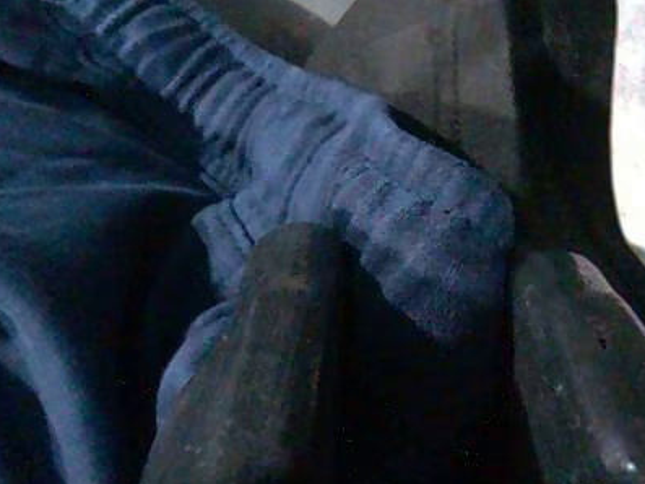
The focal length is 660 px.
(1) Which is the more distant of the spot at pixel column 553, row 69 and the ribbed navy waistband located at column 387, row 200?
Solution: spot at pixel column 553, row 69
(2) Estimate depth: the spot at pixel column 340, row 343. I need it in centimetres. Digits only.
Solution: 8.3
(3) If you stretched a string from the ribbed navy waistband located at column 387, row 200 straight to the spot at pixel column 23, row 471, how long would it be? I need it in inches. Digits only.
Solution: 2.6
